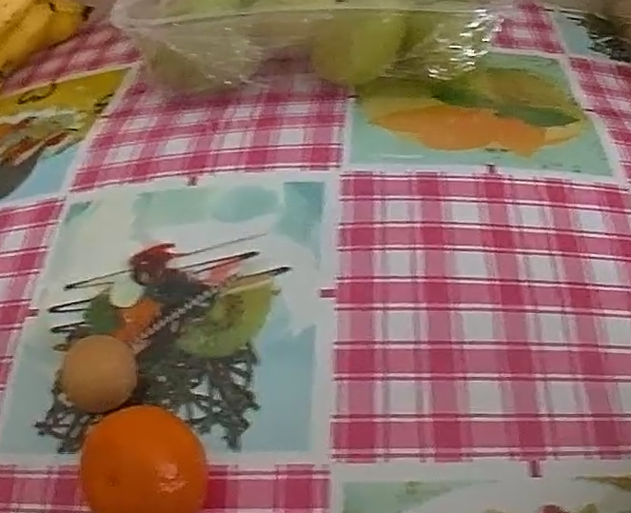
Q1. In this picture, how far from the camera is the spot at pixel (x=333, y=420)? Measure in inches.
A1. From the viewpoint of this photo, the spot at pixel (x=333, y=420) is 7 inches away.

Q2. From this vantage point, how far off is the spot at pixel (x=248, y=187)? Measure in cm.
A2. Looking through the camera, the spot at pixel (x=248, y=187) is about 24 centimeters away.

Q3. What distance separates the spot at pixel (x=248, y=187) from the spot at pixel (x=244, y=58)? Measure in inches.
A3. The straight-line distance between the spot at pixel (x=248, y=187) and the spot at pixel (x=244, y=58) is 3 inches.

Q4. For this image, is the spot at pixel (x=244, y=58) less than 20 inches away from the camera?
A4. yes

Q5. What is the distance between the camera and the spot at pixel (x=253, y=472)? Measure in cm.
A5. The spot at pixel (x=253, y=472) appears at a camera distance of 17 centimeters.

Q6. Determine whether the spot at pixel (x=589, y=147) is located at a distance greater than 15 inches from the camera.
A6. no

